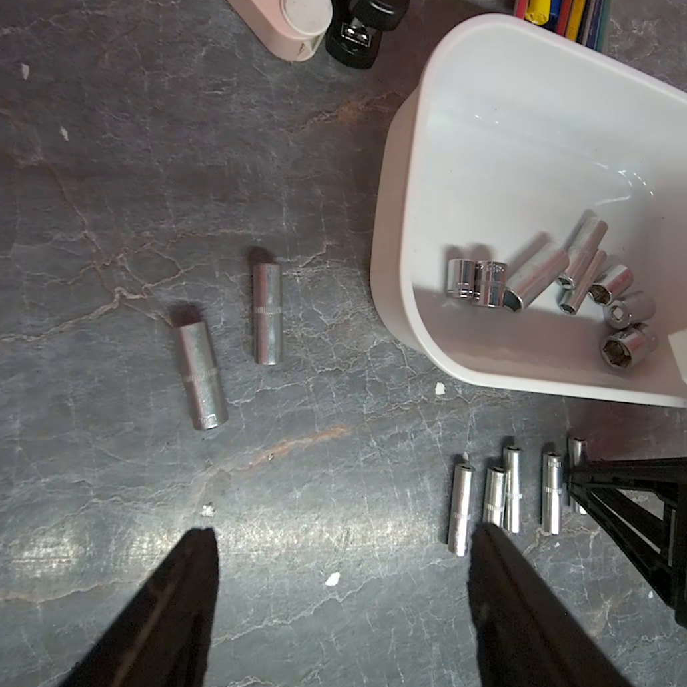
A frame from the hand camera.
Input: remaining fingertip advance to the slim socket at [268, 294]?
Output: Approximately 14.0 cm.
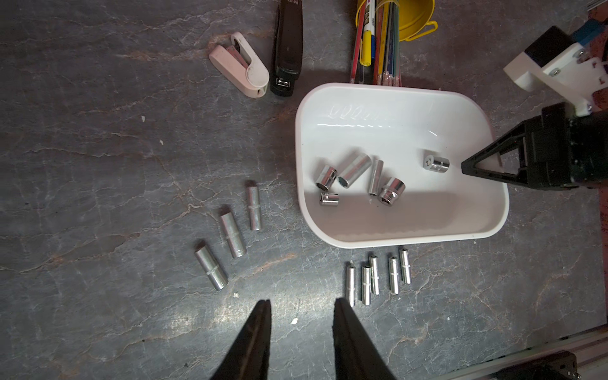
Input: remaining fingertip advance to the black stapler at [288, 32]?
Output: Approximately 22.6 cm.
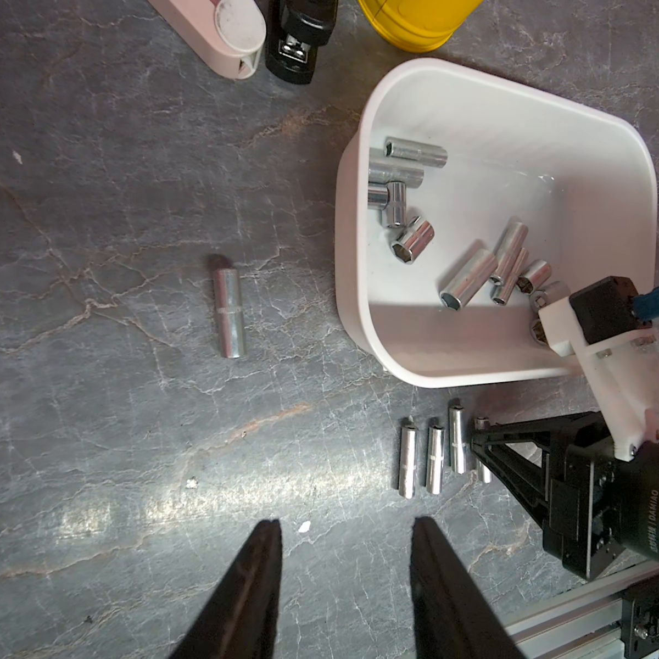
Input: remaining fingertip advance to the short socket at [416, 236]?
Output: Approximately 18.7 cm.
